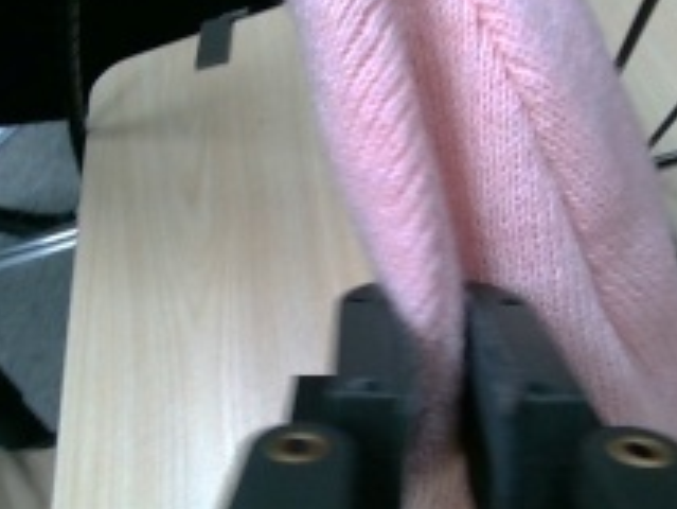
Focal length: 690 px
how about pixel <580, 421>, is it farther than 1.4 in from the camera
Yes.
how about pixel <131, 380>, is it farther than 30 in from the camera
No.
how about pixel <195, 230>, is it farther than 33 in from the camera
No.
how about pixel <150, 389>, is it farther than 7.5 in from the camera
Yes.
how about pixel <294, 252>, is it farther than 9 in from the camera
Yes.
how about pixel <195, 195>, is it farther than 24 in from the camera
No.
